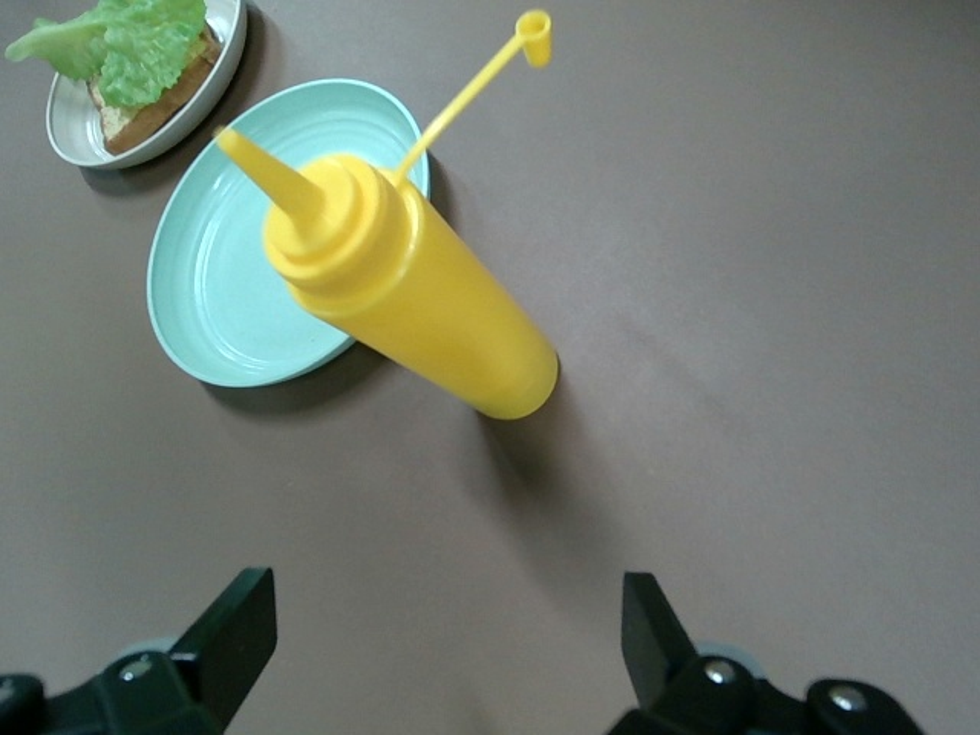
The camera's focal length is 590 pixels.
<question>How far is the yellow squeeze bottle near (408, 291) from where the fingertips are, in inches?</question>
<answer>Close to 3.2 inches.</answer>
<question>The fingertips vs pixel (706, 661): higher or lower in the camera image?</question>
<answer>In the camera image, the fingertips appear higher than pixel (706, 661).</answer>
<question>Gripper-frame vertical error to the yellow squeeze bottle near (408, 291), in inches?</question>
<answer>The up/down offset of the yellow squeeze bottle near (408, 291) from the tool axis, in the tool frame, is 3.2 inches up.</answer>
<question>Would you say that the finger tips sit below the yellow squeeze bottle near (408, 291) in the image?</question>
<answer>Yes.</answer>
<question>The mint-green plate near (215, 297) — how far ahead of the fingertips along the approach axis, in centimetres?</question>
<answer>About 21.8 centimetres, forward only.</answer>
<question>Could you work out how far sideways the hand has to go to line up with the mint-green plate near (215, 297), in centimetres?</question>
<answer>16.2 centimetres left to line up with the mint-green plate near (215, 297).</answer>
